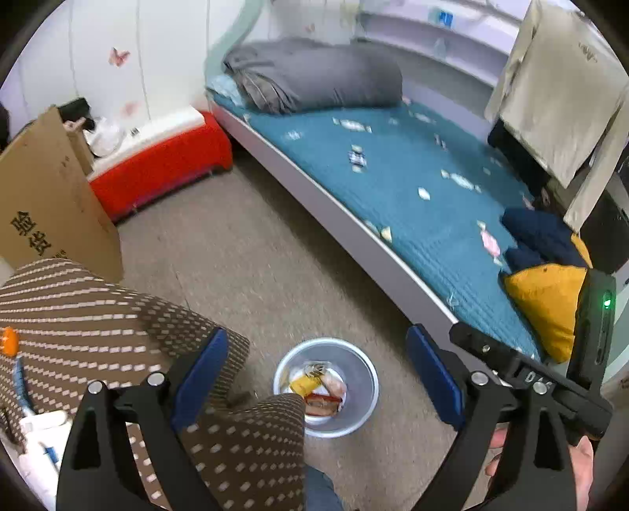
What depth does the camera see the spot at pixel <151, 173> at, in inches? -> The distance between the camera and the spot at pixel <151, 173> comes out to 37.7 in.
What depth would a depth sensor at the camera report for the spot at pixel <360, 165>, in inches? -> The spot at pixel <360, 165> is at a depth of 28.4 in.
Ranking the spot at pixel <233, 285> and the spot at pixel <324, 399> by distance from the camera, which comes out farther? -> Of the spot at pixel <233, 285> and the spot at pixel <324, 399>, the one farther from the camera is the spot at pixel <233, 285>.
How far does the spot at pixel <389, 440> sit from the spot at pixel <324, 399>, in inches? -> The 3D distance between the spot at pixel <324, 399> and the spot at pixel <389, 440> comes to 11.5 in.
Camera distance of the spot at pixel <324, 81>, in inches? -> The spot at pixel <324, 81> sits 33.6 in from the camera.
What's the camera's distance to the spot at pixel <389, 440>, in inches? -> The scene depth at the spot at pixel <389, 440> is 25.2 in.
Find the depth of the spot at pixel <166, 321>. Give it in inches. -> From the lens, the spot at pixel <166, 321> is about 7.1 in away.
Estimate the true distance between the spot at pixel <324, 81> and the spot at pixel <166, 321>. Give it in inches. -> As the crow flies, the spot at pixel <324, 81> to the spot at pixel <166, 321> is 43.2 in.
